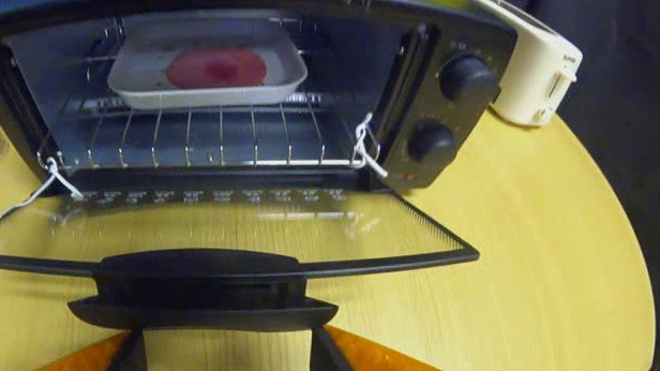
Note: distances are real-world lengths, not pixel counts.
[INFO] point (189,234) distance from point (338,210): 11.0 centimetres
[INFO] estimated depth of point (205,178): 23.1 centimetres
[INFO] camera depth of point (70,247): 17.6 centimetres
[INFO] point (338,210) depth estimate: 26.0 centimetres
